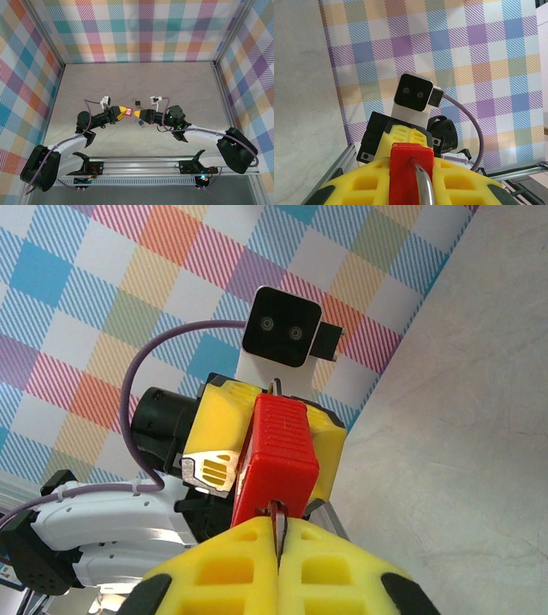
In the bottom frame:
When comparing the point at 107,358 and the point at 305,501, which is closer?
the point at 305,501

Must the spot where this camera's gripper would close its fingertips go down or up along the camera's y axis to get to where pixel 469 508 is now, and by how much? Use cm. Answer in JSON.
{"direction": "down", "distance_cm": 5.9}

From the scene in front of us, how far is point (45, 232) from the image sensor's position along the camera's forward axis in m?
0.59

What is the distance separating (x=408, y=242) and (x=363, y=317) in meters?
0.16

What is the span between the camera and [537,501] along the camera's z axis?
267 millimetres

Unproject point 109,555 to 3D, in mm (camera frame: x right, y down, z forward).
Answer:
(-181, 163, 376)

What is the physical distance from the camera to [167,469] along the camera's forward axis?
203 millimetres

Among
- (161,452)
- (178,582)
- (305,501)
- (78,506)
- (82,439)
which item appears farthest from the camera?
(82,439)

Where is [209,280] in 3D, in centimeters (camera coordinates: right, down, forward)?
(-11.4, -24.5, 62.8)

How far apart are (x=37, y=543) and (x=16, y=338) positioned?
455 millimetres

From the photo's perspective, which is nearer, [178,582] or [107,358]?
[178,582]

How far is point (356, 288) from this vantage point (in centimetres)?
65.0

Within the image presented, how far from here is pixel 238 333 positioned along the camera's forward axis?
65.2cm

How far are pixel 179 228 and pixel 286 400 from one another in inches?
23.64

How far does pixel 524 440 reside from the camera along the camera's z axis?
0.30 meters

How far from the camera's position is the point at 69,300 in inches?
24.35

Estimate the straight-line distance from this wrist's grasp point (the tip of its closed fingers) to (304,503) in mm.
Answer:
14

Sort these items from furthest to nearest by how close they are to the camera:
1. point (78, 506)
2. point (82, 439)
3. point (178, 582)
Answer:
point (82, 439)
point (78, 506)
point (178, 582)

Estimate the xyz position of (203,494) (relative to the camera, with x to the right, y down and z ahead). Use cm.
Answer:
(-6.2, 7.8, 31.6)

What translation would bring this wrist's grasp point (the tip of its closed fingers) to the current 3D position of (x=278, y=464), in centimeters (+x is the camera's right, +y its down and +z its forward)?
(0.1, -2.0, 0.2)

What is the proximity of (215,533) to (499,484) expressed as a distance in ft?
0.86

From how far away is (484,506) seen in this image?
309 millimetres

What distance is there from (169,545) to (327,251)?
567mm

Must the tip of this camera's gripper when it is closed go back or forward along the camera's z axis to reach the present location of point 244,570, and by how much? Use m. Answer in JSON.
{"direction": "back", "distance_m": 0.022}

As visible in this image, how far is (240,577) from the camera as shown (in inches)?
2.82

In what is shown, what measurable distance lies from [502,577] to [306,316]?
0.845 ft

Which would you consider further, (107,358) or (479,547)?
(107,358)
